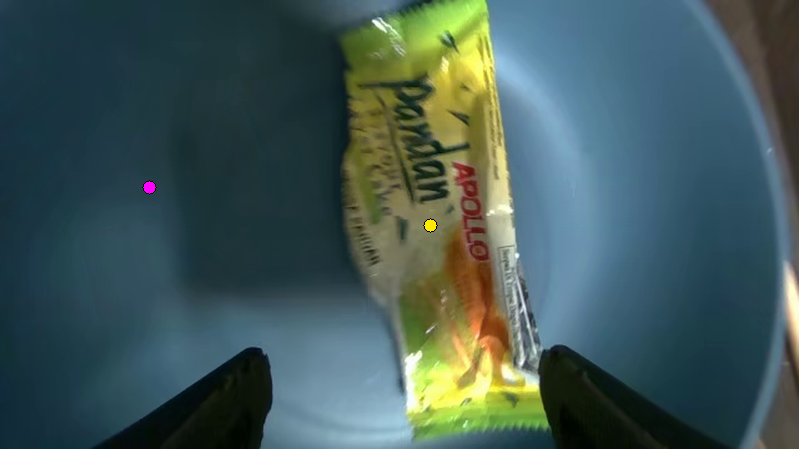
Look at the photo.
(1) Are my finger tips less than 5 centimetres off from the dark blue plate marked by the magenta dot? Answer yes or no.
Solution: no
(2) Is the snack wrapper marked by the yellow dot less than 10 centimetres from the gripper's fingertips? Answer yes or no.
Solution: yes
